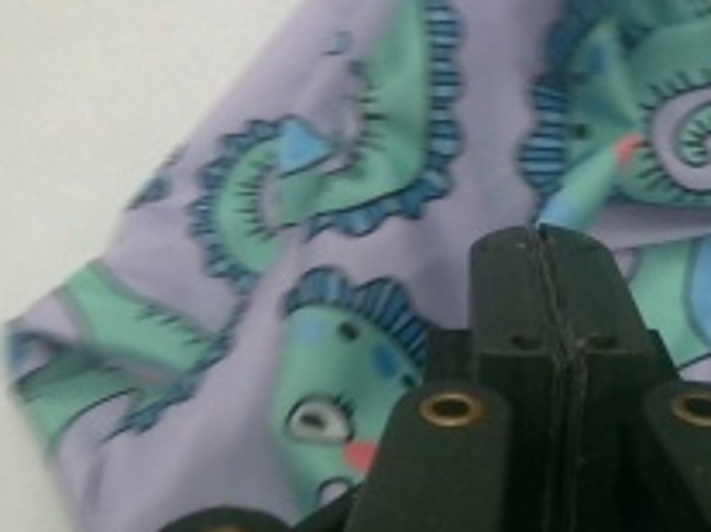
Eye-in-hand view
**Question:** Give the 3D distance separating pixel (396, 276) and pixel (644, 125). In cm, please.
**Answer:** about 5.3 centimetres

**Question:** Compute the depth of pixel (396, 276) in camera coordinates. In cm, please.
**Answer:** about 11.2 centimetres

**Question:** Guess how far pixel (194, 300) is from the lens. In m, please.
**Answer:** about 0.159 metres

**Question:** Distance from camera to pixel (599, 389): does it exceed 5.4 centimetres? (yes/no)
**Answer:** yes

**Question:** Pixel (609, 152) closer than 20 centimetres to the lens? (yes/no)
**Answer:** yes

